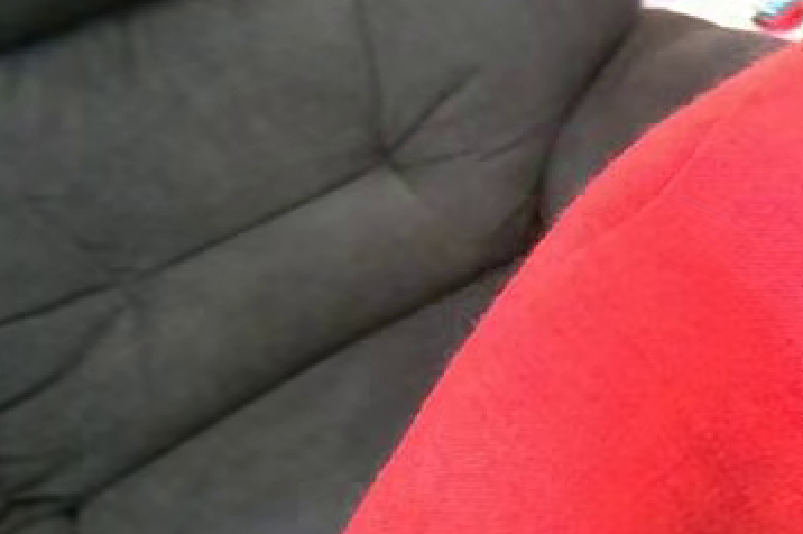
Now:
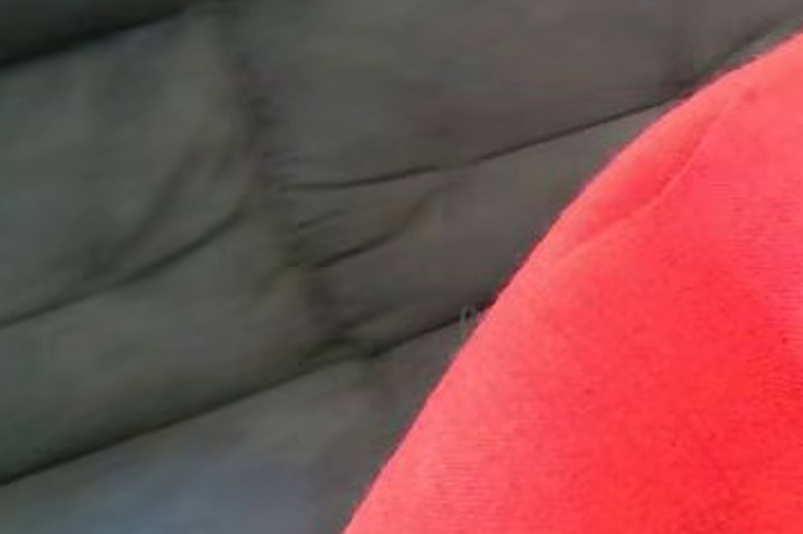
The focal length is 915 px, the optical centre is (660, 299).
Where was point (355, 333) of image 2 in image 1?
[36, 493]
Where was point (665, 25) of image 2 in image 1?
[350, 92]
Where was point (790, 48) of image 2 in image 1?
moved
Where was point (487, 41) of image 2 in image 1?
[141, 136]
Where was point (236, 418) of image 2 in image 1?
out of view
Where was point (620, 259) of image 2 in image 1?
moved
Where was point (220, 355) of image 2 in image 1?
out of view
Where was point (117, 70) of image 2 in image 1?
out of view
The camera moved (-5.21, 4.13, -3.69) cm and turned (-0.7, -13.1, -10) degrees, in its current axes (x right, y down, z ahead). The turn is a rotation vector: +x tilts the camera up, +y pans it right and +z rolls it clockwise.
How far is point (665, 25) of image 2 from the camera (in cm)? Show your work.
Same point in image 1: (350, 92)
Lens distortion: small
Corrected for the turn = (350, 92) rotated by (0.7, 13.1, 10) degrees = (608, 59)
Disparity in x = 608 − 665 = -57 px
Pixels from centre = 608 − 660 = -52 px
Depth = (focal length × move right − pixels from centre × move ahead) ÷ disparity = (915 × (-5.21) − (-52) × (-3.69)) ÷ (-57) = (-4767.15 − 191.88) ÷ (-57) = -4959.03 ÷ (-57) = 87.0 cm
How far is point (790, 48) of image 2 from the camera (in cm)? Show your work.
Same point in image 1: it moved, so can't triangulate
Depth by eye ≈ 7.4 cm
